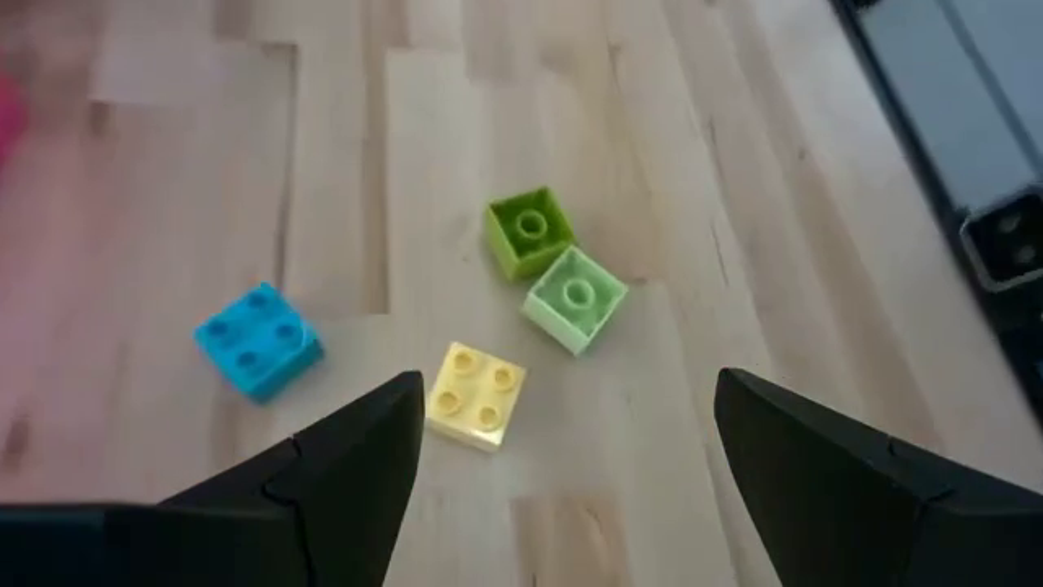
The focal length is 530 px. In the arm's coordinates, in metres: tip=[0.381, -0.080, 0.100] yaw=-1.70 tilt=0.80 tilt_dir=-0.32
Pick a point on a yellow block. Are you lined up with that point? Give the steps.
Yellow block: pixel (476, 390)
Going straight down, the gripper lands at: (497, 463)
Gap right in the image ≈ -0.011 m
Gap up in the image ≈ 0.024 m
Image right, in the arm's axes = (cos(yaw), sin(yaw)) = (cos(-1.70), sin(-1.70)) = (-0.129, -0.992)
Image up, in the arm's axes = (-sin(yaw), cos(yaw)) = (0.992, -0.129)
Move = gap right · image right + gap up · image up = -0.011 · (-0.129, -0.992) + 0.024 · (0.992, -0.129) = (0.025, 0.008) m
Target = tip + move = (0.381, -0.080) + (0.025, 0.008) = (0.406, -0.072) m
Distance to move = √(0.025² + 0.008²) = 0.026 m
Lined up (within 0.02 m)? 0.026 ≥ 0.02, so no
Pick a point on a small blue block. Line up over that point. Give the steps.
Small blue block: pixel (258, 341)
Going straight down, the gripper lands at: (497, 463)
Gap right in the image ≈ -0.092 m
Gap up in the image ≈ 0.038 m
Image right, in the arm's axes = (cos(yaw), sin(yaw)) = (cos(-1.70), sin(-1.70)) = (-0.129, -0.992)
Image up, in the arm's axes = (-sin(yaw), cos(yaw)) = (0.992, -0.129)
Move = gap right · image right + gap up · image up = -0.092 · (-0.129, -0.992) + 0.038 · (0.992, -0.129) = (0.050, 0.086) m
Target = tip + move = (0.381, -0.080) + (0.050, 0.086) = (0.431, 0.006) m
Distance to move = √(0.050² + 0.086²) = 0.099 m
Lined up before moving (within 0.02 m)? 0.099 ≥ 0.02, so no
